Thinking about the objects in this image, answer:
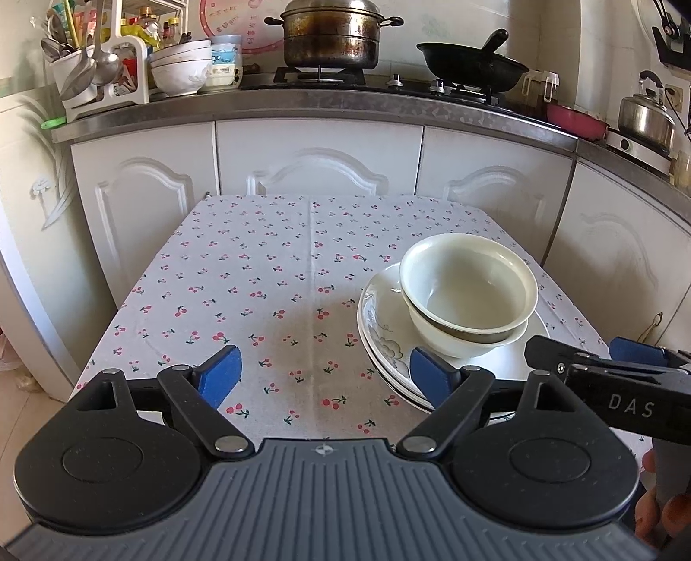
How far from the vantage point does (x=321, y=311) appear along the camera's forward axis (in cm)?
29.0

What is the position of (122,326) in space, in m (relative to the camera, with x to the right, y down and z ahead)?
(-0.196, 0.052, 0.252)

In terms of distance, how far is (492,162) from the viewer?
49.5cm

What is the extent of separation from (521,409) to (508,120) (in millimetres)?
525

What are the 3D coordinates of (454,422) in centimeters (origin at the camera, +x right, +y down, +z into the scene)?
(2.9, 3.5, 6.4)

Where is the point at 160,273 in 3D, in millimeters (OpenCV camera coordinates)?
(-194, 2, 329)

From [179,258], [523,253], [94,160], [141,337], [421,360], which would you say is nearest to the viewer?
[421,360]

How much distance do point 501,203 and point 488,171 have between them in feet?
0.239

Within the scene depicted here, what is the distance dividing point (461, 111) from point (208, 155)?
42.8 centimetres

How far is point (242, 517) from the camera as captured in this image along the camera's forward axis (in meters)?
0.040

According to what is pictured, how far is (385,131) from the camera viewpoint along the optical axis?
47.8 cm

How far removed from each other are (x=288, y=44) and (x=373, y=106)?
1.074 ft

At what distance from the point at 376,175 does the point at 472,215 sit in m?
0.180

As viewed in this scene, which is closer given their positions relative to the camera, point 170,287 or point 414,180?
point 170,287

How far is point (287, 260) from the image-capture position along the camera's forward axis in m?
0.362

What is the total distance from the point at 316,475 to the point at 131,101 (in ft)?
2.052

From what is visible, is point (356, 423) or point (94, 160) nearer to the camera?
point (356, 423)

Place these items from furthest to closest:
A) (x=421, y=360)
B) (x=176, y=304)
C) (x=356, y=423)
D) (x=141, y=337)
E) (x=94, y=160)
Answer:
(x=94, y=160) > (x=176, y=304) > (x=141, y=337) > (x=356, y=423) > (x=421, y=360)

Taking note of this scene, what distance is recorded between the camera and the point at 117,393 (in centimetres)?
6.9

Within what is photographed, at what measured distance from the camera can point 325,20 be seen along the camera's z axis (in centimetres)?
49.4

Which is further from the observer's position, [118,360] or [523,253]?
[523,253]

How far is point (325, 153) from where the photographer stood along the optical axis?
0.503 metres

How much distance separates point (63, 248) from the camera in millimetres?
577
